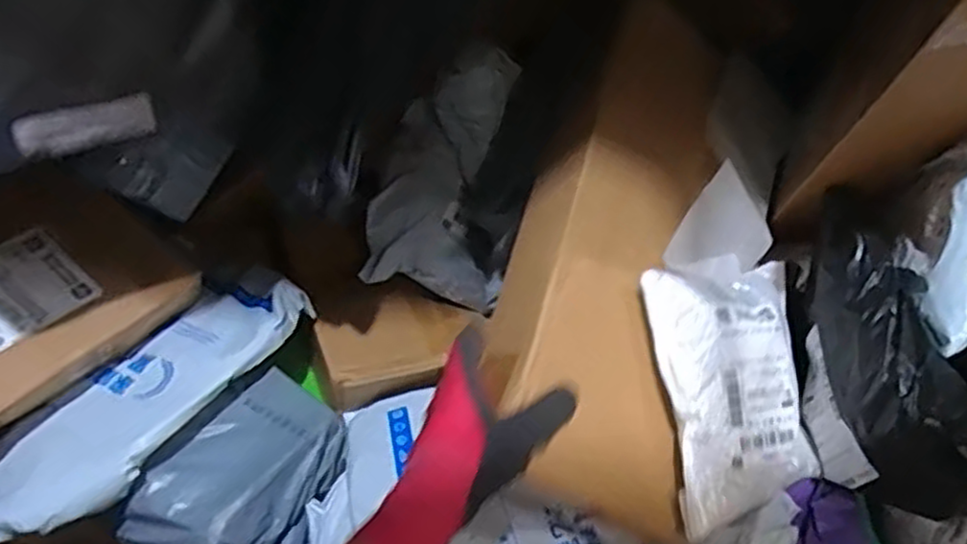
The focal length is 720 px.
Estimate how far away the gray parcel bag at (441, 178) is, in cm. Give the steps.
Opposite edges: (487, 44), (422, 289)
Real size ≈ 24.2 cm
Apparent size = √((487 - 422)² + (289 - 44)²) = 253 px
Depth = focal length × real size / apparent size = 720 × 24.2 / 253 = 68.9 cm
